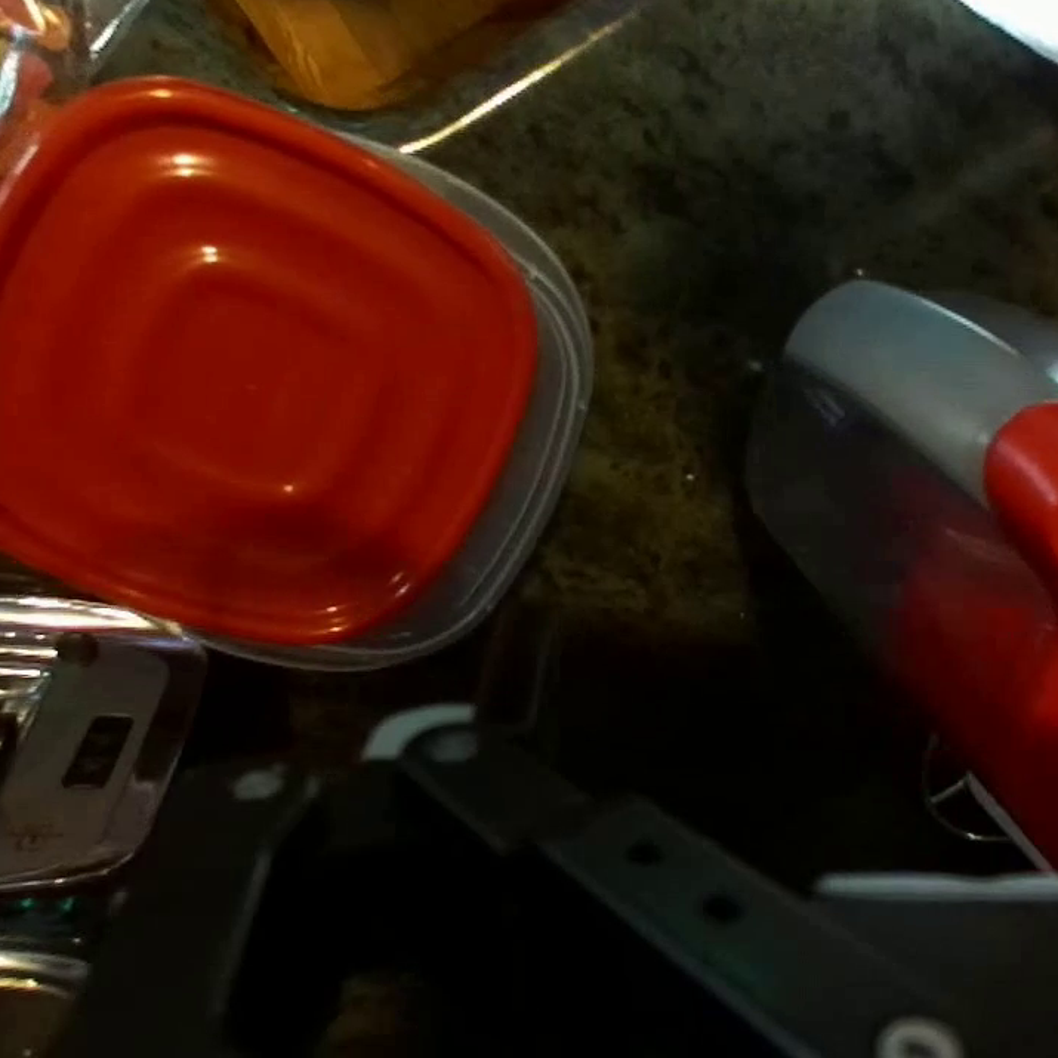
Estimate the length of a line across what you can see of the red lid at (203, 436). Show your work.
Real span ≈ 15.3 cm
Endpoints: (130, 606), (333, 136)
Span in the image = sqrt((333 - 130)^2 + (606 - 136)^2) = 512 px
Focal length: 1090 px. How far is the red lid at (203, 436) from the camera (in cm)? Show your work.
Distance = focal length * real span / span in the image = 1090 * 15.3 / 512 = 32.6 cm
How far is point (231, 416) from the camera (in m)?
0.327
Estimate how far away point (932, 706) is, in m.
0.311
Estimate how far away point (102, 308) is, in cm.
30.5
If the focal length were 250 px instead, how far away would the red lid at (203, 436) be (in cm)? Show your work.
Distance = focal length * real span / span in the image = 250 * 15.3 / 512 = 7.5 cm
